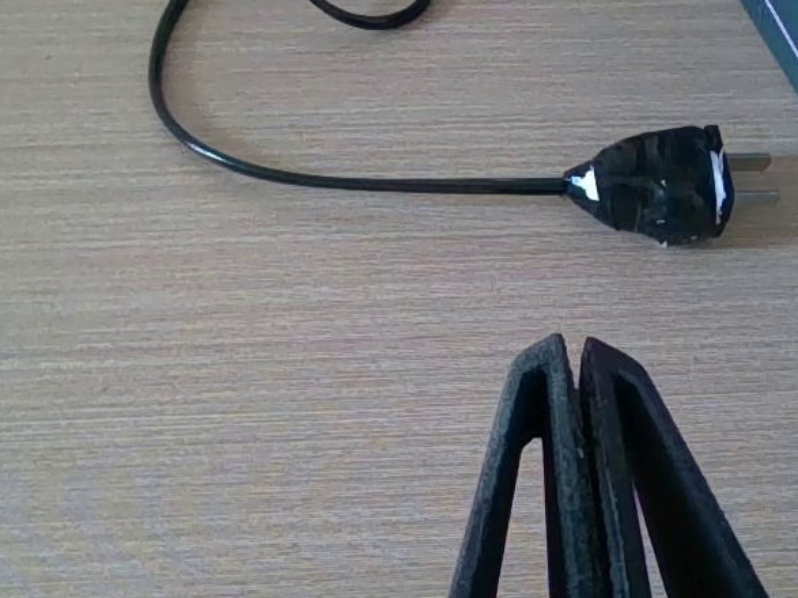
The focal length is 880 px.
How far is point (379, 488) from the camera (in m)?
0.23
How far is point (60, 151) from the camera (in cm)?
26.9
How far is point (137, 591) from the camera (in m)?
0.22
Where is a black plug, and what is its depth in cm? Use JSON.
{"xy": [651, 188], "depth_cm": 25.3}
